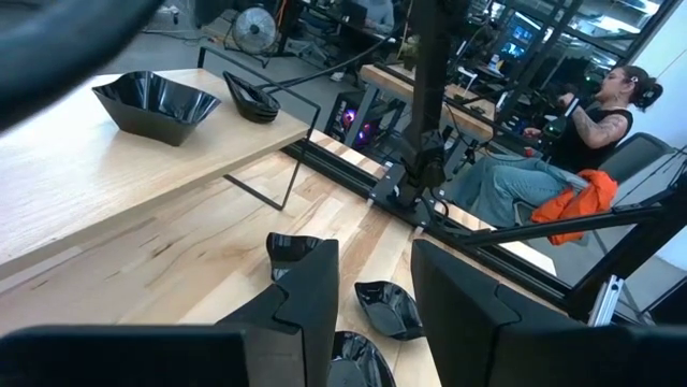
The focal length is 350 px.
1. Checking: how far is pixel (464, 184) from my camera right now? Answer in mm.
That's 2284 mm.
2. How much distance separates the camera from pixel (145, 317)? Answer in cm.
I'd estimate 33.9 cm.
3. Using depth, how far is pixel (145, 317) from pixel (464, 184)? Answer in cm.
Roughly 218.5 cm.
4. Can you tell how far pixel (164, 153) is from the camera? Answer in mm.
Approximately 314 mm.
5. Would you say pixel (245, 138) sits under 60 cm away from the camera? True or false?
true
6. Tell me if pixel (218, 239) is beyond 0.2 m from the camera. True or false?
true
